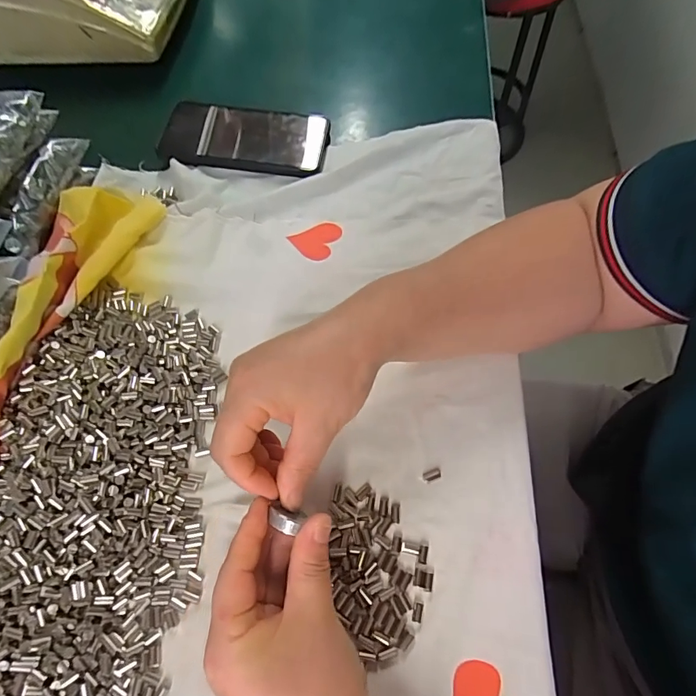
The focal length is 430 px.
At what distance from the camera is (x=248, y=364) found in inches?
8.43

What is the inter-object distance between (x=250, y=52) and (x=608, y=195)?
49.7 cm

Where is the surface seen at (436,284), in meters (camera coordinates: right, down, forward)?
(0.048, -0.034, 0.257)

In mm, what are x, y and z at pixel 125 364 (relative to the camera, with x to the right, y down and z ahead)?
(-168, 14, 312)

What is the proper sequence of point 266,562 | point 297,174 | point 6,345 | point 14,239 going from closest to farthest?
point 266,562, point 6,345, point 14,239, point 297,174

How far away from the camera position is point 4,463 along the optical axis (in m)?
0.26

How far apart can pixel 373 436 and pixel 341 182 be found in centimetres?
24.8

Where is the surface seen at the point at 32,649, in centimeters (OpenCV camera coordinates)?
(-18.1, 17.3, 21.4)

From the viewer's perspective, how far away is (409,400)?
1.036 feet

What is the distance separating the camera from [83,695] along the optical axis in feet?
0.67

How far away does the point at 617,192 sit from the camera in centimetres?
29.9

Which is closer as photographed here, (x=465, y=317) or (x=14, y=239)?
(x=465, y=317)

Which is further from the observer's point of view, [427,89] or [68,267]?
[427,89]

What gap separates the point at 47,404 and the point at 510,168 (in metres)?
2.02

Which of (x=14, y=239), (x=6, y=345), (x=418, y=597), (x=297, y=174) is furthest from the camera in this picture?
(x=297, y=174)

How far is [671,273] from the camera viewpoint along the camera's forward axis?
0.26 metres

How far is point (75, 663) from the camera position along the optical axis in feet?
0.71

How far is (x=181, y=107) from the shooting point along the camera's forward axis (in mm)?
463

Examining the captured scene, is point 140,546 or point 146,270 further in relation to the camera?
point 146,270

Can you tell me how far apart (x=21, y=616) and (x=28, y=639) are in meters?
0.01

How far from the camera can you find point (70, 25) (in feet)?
1.55

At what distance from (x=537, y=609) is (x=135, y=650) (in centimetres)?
23.6

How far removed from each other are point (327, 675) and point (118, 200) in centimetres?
40.0
